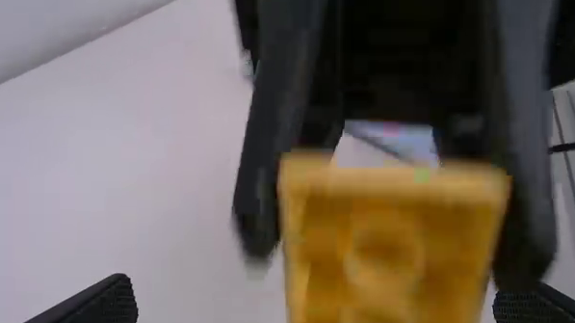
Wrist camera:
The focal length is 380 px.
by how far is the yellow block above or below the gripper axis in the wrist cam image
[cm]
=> Shift 3.1 cm up to line up.
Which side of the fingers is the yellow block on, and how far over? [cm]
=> 1.1 cm right or so.
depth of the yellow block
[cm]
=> It's about 5.7 cm away.
